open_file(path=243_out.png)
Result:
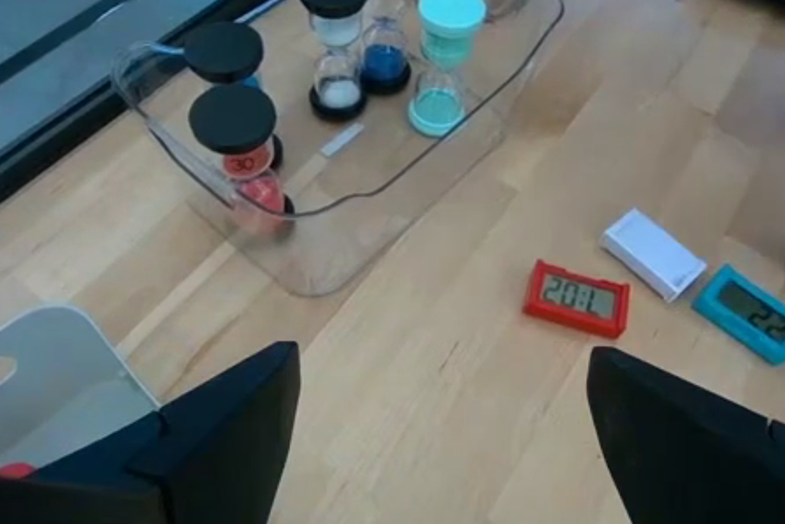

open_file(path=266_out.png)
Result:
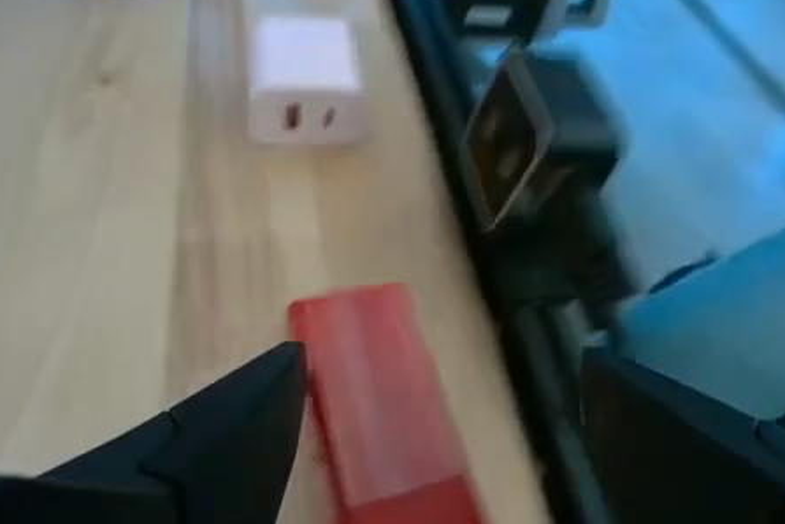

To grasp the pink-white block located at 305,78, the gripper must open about four centimetres.
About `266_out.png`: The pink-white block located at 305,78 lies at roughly twenty centimetres from the camera.
